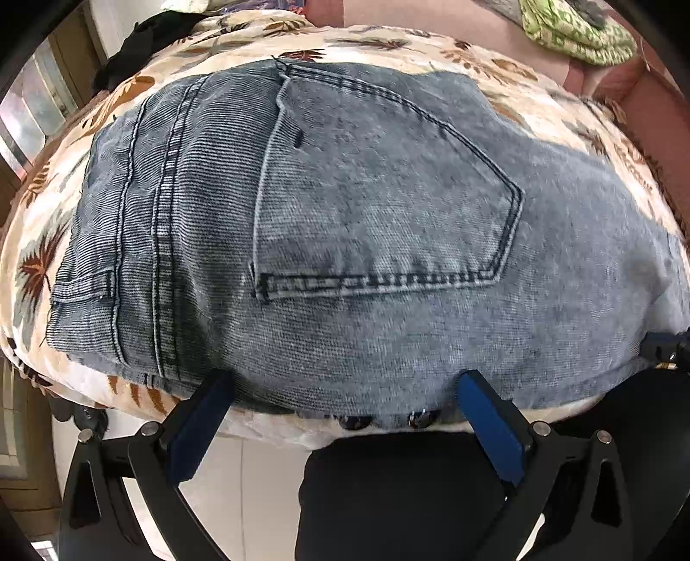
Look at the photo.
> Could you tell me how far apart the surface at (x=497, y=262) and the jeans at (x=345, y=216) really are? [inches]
About 2.8 inches.
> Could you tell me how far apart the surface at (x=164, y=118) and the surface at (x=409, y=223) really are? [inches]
About 5.1 inches.
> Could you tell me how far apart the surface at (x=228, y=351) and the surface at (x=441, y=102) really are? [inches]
About 7.1 inches.
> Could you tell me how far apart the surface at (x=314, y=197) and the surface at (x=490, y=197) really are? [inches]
About 3.5 inches.
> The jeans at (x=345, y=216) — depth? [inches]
About 3.7 inches.
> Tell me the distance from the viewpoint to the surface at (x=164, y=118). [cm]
About 8.5 centimetres.
